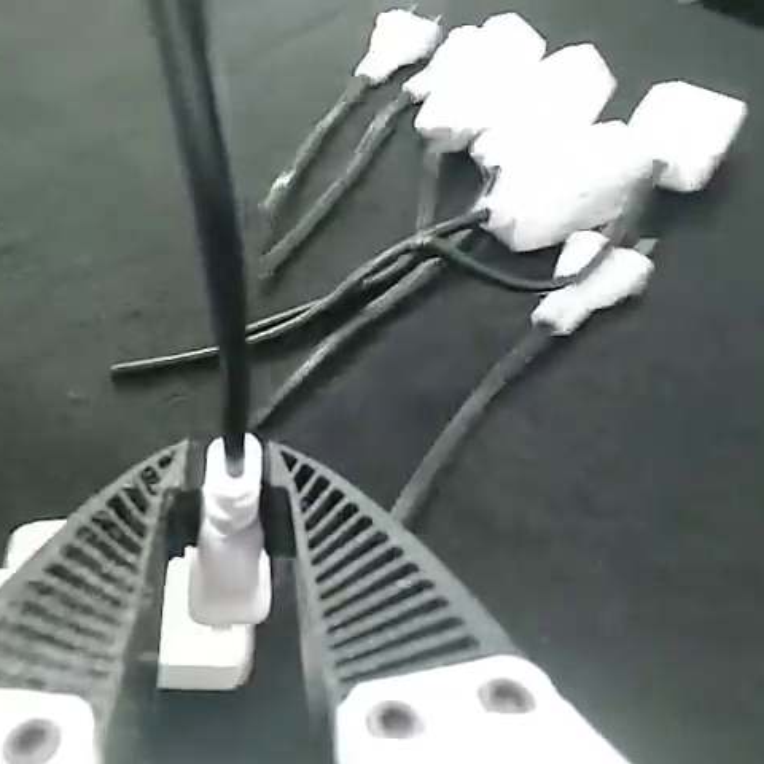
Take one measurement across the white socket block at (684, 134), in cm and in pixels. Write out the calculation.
Physical size ≈ 3.5 cm
Edges: (637, 108), (724, 156)
Apparent size = √((724 − 637)² + (156 − 108)²) = 99 px
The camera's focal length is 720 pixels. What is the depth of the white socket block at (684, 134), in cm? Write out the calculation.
Distance = focal length × physical size / apparent size = 720 × 3.5 / 99 = 25.5 cm
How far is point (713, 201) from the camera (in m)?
0.26
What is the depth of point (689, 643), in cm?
16.3
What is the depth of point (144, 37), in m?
0.32
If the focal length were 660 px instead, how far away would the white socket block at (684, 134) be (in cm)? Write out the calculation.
Distance = focal length × physical size / apparent size = 660 × 3.5 / 99 = 23.3 cm
